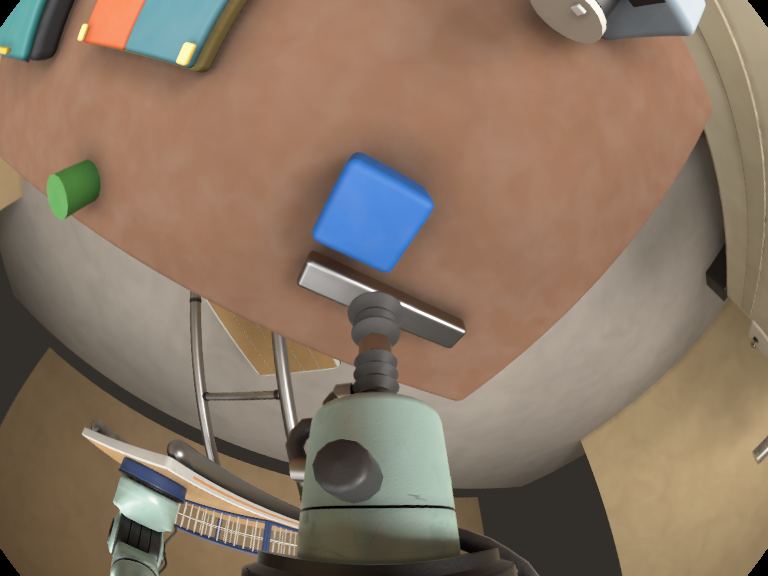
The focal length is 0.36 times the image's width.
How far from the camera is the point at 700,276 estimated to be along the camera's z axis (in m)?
1.28

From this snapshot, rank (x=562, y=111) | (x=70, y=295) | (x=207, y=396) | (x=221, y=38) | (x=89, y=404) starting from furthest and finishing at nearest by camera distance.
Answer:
(x=89, y=404), (x=70, y=295), (x=207, y=396), (x=562, y=111), (x=221, y=38)

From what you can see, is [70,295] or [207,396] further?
[70,295]

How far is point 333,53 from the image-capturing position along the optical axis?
171 mm

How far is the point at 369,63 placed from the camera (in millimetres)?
178

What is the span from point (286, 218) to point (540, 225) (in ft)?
0.87

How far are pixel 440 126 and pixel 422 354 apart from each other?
0.28m

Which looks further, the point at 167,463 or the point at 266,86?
the point at 167,463

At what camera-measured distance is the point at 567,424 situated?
240.5 cm

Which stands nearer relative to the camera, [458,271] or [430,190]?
[430,190]

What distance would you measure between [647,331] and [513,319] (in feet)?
7.98

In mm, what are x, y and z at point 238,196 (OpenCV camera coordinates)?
(-144, -90, 240)

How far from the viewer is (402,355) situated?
1.219 feet

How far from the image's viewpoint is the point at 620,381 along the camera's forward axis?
6.583 feet

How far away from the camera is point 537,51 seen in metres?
0.16

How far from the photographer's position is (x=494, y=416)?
6.769 ft

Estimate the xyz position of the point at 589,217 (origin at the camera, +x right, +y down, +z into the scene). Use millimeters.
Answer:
(238, -82, 256)

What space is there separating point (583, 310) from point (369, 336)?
5.901 feet

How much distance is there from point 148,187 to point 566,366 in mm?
2328

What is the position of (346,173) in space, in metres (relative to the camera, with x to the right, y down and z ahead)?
(-0.027, -0.082, 0.187)

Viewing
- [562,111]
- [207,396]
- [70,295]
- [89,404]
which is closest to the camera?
[562,111]

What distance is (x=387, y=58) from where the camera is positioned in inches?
6.91

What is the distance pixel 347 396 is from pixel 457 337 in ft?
0.88
